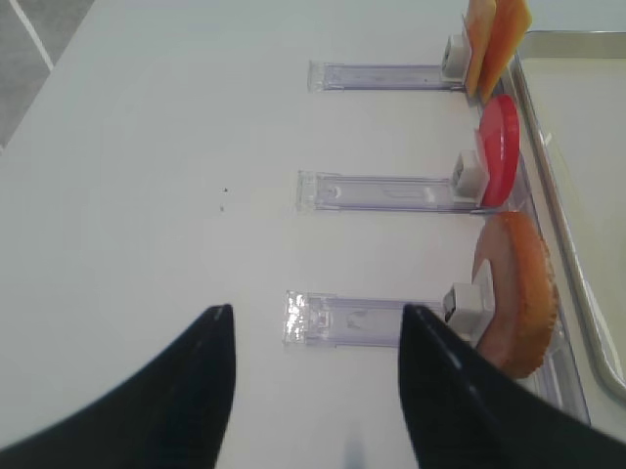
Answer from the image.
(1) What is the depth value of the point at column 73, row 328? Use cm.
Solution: Around 33.8 cm.
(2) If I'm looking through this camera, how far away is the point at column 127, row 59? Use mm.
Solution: 525 mm, roughly.
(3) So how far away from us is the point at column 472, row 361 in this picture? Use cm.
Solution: Somewhere near 8.9 cm.
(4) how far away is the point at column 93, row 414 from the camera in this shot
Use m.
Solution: The point at column 93, row 414 sits about 0.071 m away.
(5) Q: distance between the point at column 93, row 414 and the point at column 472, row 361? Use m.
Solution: I get 0.064 m.
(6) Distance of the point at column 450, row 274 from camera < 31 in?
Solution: Yes.
